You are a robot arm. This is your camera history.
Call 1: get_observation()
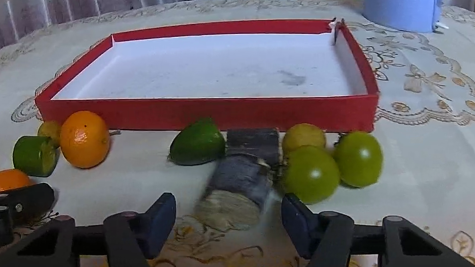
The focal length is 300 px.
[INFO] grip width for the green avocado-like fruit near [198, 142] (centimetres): 2.8
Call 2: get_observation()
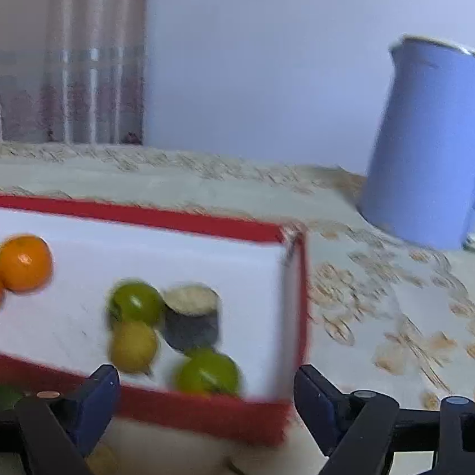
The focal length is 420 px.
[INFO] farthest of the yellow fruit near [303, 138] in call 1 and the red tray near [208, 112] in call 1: red tray
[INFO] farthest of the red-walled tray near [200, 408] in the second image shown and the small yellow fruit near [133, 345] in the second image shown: small yellow fruit
